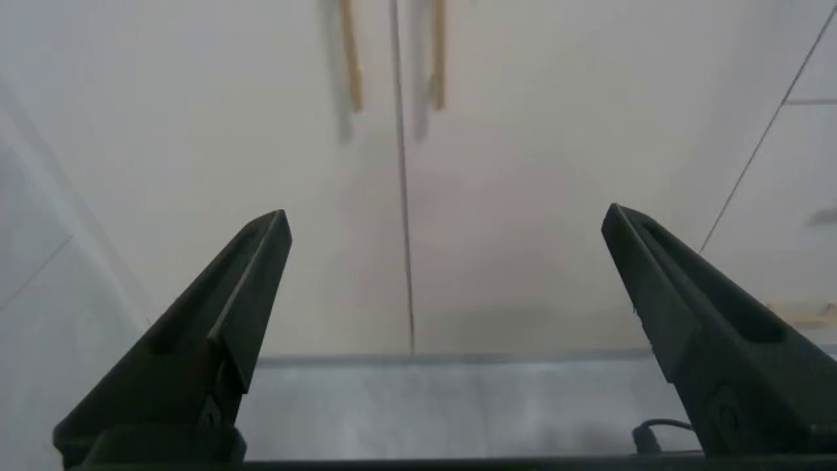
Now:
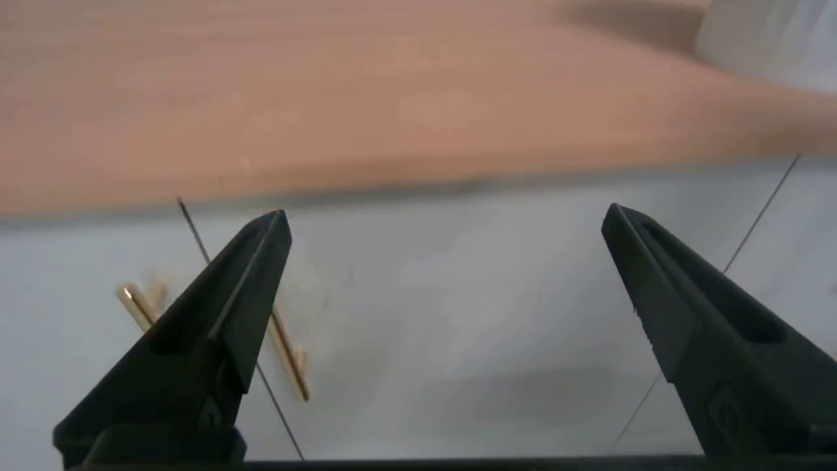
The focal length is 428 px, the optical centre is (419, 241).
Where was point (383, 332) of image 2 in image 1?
[520, 38]
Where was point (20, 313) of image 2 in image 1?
out of view
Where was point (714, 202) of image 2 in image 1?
out of view
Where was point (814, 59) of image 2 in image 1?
out of view
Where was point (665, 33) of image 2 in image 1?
out of view
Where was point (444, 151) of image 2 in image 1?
out of view
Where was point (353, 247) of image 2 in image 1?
out of view
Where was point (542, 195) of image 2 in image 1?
out of view
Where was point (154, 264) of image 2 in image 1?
out of view
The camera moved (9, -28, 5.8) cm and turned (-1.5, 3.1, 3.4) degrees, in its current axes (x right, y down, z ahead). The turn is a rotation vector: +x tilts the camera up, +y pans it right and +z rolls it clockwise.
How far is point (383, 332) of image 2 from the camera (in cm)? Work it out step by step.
In image 1: (520, 38)
Lens distortion: small
Without the rotation = (520, 38) rotated by (1.5, -3.1, -3.4) degrees = (484, 21)
Shift in y = 21 − 332 = -311 px
Pixels from centre = 21 − 241 = -220 px
Depth = (focal length × move down − pixels from centre × move ahead) / shift = (428 × (-28) − (-220) × 5.8) / (-311) = (-11984 − (-1276)) / (-311) = -10708 / (-311) = 34.4 cm
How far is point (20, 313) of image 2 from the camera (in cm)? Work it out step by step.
In image 1: out of view, so can't triangulate
Estimated depth ≈ 27.5 cm
